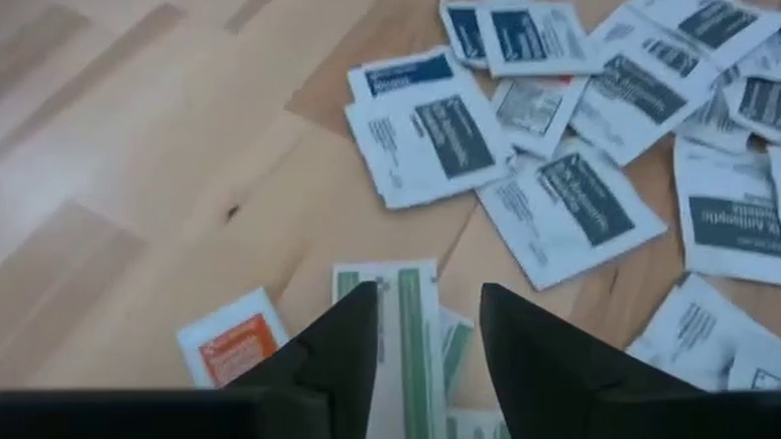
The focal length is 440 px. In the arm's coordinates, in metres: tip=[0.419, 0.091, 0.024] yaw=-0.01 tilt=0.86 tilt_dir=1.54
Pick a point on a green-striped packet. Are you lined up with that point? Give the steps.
Green-striped packet: at (402, 337)
Spot straight below the gripper: (418, 334)
Gap right in the picture ≈ -0.005 m
Gap up in the picture ≈ -0.001 m
Picture right, in the arm's axes = (cos(yaw), sin(yaw)) = (cos(-0.01), sin(-0.01)) = (1.000, -0.010)
Picture up, in the arm's axes = (-sin(yaw), cos(yaw)) = (0.010, 1.000)
Move = gap right * picture right + gap up * picture up = -0.005 * (1.000, -0.010) + (-0.001) * (0.010, 1.000) = (-0.005, -0.001) m
Target = tip + move = (0.419, 0.091) + (-0.005, -0.001) = (0.414, 0.090) m
Distance to move = sqrt((-0.005)^2 + (-0.001)^2) = 0.005 m
Lined up (within 0.02 m)? 0.005 < 0.02, so yes
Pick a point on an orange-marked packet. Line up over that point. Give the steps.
Orange-marked packet: at (235, 337)
Spot straight below the gripper: (418, 334)
Gap right in the picture ≈ -0.059 m
Gap up in the picture ≈ -0.002 m
Picture right, in the arm's axes = (cos(yaw), sin(yaw)) = (cos(-0.01), sin(-0.01)) = (1.000, -0.010)
Picture up, in the arm's axes = (-sin(yaw), cos(yaw)) = (0.010, 1.000)
Move = gap right * picture right + gap up * picture up = -0.059 * (1.000, -0.010) + (-0.002) * (0.010, 1.000) = (-0.059, -0.001) m
Target = tip + move = (0.419, 0.091) + (-0.059, -0.001) = (0.360, 0.090) m
Distance to move = sqrt((-0.059)^2 + (-0.001)^2) = 0.059 m
Lined up already (within 0.02 m)? 0.059 >= 0.02, so no
